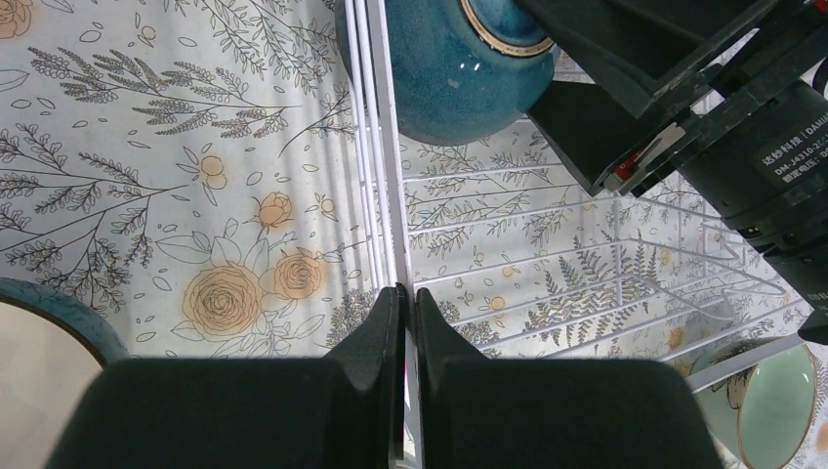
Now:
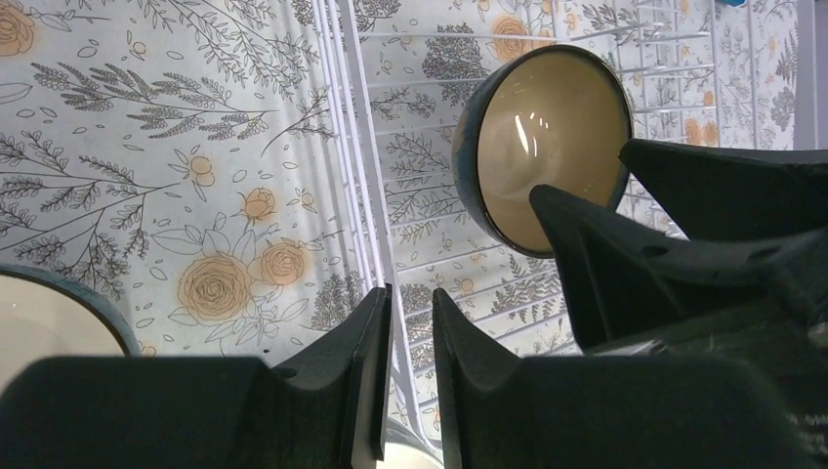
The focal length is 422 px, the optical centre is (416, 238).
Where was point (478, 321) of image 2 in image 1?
[505, 341]
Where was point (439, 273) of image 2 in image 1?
[468, 289]
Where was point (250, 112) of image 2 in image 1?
[268, 108]
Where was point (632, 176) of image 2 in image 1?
[687, 187]
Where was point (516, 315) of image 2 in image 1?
[548, 336]
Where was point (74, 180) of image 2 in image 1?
[73, 179]
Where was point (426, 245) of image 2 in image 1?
[455, 259]
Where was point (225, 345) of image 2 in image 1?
hidden
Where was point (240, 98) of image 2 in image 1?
[258, 91]
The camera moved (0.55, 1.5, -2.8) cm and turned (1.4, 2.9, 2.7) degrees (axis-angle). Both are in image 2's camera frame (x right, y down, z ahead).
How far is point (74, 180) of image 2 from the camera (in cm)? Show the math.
In image 1: (73, 179)
Lens distortion: small
Corrected for the turn = (73, 179) rotated by (-1.4, -2.9, -2.7) degrees = (35, 204)
Disparity in x = 35 − 74 = -39 px
Pixels from centre = 35 − 416 = -381 px
Depth = (focal length × move right − pixels from centre × move ahead) / disparity = (422 × 0.55 − (-381) × (-2.8)) / (-39) = (232.1 − 1066.8) / (-39) = -834.7 / (-39) = 21.4 cm
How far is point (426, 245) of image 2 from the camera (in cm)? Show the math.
In image 1: (455, 259)
Lens distortion: small
Corrected for the turn = (455, 259) rotated by (-1.4, -2.9, -2.7) degrees = (435, 268)
Disparity in y = 268 − 245 = 23 px
Pixels from centre = 268 − 238 = 30 px
Depth = (focal length × move down − pixels from centre × move ahead) / disparity = (422 × 1.5 − 30 × (-2.8)) / 23 = (633 − (-84)) / 23 = 717 / 23 = 31.2 cm
